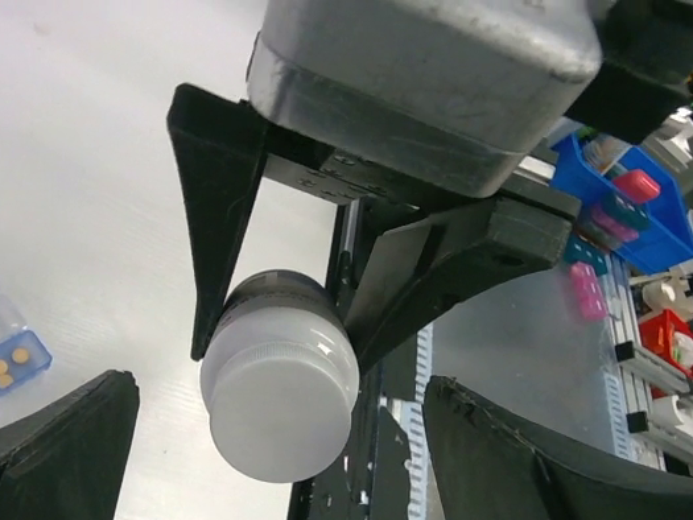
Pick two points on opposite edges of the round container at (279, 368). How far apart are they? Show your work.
True span ≈ 4.8 cm
Edge pixels: (204, 361), (356, 392)
Span in pixels = √((356 - 204)² + (392 - 361)²) = 155 px
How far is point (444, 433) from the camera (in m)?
0.13
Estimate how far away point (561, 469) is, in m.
0.08
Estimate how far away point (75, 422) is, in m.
0.11
